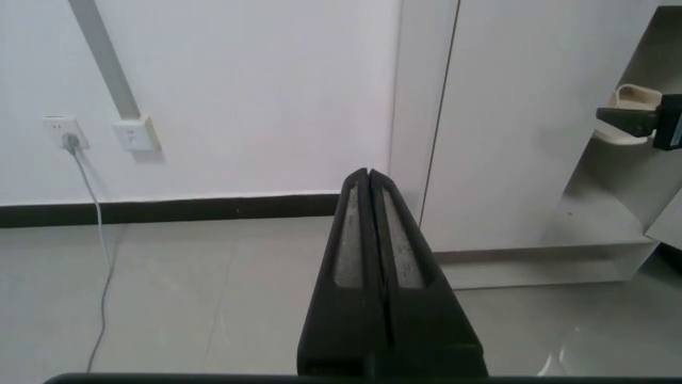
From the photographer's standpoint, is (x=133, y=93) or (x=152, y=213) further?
(x=152, y=213)

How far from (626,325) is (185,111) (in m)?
0.867

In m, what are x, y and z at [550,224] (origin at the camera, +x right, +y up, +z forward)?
(0.371, -0.050, 0.602)

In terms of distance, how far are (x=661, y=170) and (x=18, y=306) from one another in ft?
3.678

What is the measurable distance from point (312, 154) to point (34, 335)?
1.889ft

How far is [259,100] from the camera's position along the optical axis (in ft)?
2.024

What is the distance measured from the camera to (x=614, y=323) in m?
0.605

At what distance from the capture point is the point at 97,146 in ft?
2.140

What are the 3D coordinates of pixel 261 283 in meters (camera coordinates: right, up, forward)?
(-0.144, -0.164, 0.654)

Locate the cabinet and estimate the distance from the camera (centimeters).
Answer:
(510,127), 42.4 centimeters

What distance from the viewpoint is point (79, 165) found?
0.665 metres

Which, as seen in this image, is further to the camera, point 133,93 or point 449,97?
point 133,93

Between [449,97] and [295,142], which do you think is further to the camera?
[295,142]

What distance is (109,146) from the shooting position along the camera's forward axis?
65.3 centimetres

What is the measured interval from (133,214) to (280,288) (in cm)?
36.7

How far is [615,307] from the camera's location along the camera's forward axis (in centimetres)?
62.7

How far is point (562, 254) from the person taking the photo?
67.7 cm

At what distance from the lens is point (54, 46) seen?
0.549 metres
